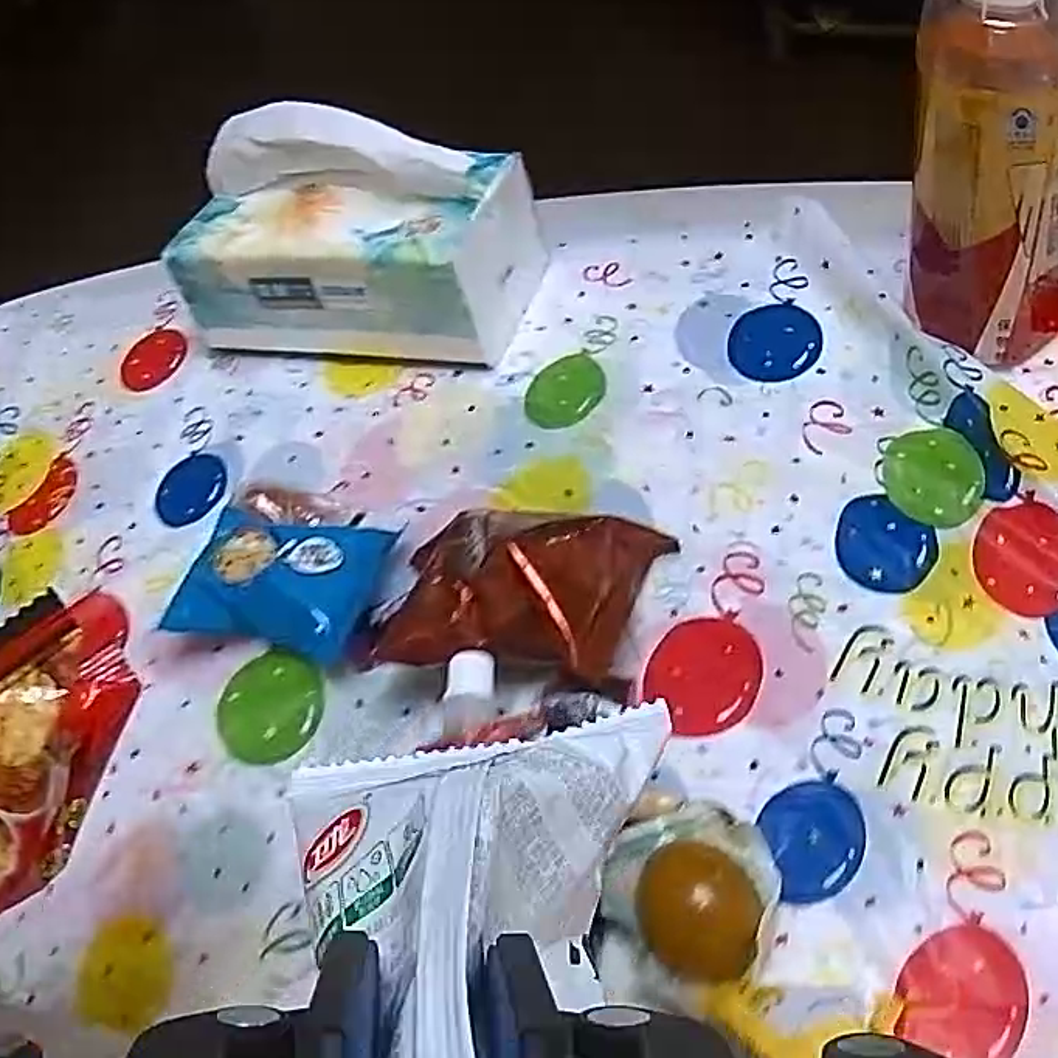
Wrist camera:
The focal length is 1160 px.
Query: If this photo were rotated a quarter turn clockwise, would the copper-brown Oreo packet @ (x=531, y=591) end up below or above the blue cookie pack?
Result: below
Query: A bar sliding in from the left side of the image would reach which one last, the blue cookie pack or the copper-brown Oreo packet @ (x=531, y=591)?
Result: the copper-brown Oreo packet
